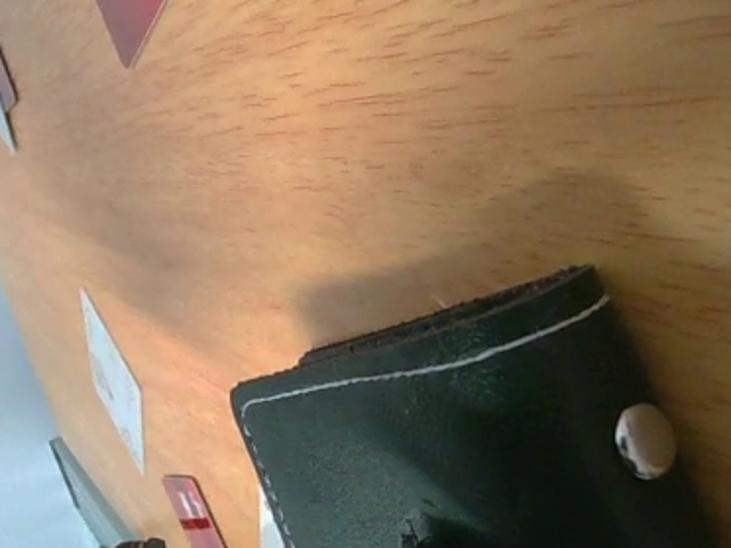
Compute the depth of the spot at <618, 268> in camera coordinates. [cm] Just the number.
7.5
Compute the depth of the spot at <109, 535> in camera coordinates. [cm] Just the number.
57.0
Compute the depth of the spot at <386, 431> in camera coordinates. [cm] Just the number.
9.2
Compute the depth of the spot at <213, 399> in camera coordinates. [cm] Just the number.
20.1
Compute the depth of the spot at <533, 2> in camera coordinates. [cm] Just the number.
7.2
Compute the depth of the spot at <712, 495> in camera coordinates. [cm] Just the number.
7.5
